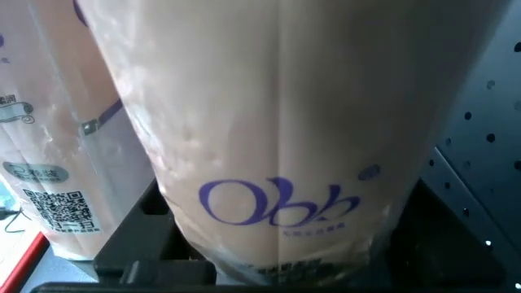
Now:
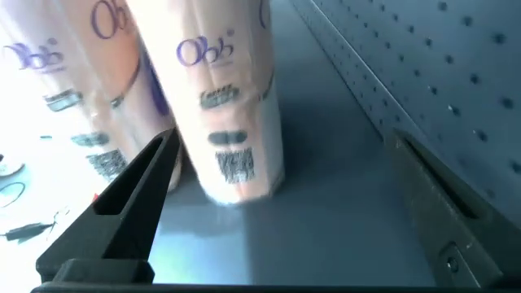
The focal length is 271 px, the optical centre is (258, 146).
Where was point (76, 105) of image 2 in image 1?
[18, 121]
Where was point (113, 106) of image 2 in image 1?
[85, 131]
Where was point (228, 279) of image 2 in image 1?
out of view
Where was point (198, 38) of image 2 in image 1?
moved
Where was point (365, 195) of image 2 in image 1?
out of view
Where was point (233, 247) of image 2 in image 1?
out of view
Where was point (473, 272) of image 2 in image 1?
on the gripper
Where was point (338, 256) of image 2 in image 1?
out of view
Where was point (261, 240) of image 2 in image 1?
out of view
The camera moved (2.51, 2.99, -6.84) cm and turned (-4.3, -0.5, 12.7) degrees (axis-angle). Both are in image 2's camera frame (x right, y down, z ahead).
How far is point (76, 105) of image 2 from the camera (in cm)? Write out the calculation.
Match in image 1: (18, 121)
Lens distortion: small
Corrected for the turn = (18, 121) rotated by (4.3, 0.5, -12.7) degrees = (20, 154)
Parallax in x = 20 - 76 = -56 px
Pixels from centre = 20 - 258 = -238 px
Depth = (focal length * move right - pixels from centre * move ahead) / parallax = (271 * 2.51 - (-238) * (-6.84)) / (-56) = (680.21 - 1627.92) / (-56) = -947.71 / (-56) = 16.9 cm
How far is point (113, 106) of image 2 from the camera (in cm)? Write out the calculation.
Match in image 1: (85, 131)
Lens distortion: small
Corrected for the turn = (85, 131) rotated by (4.3, 0.5, -12.7) degrees = (87, 149)
Parallax in y = 149 - 106 = 43 px
Pixels from centre = 149 - 146 = 3 px
Depth = (focal length * move down - pixels from centre * move ahead) / parallax = (271 * 2.99 - 3 * (-6.84)) / 43 = (810.29 - (-20.52)) / 43 = 830.81 / 43 = 19.3 cm
